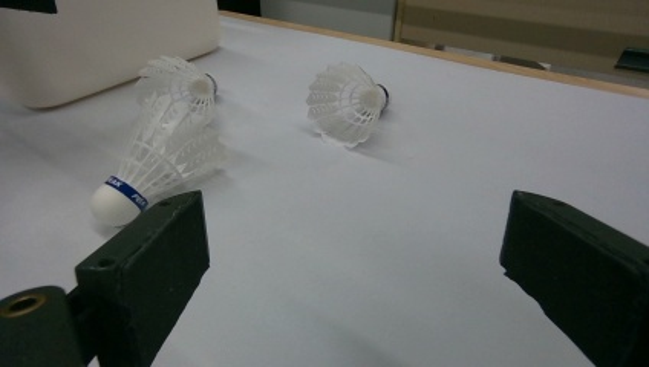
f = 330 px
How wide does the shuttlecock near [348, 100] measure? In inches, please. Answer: 2.4
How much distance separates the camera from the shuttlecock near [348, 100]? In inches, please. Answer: 10.2
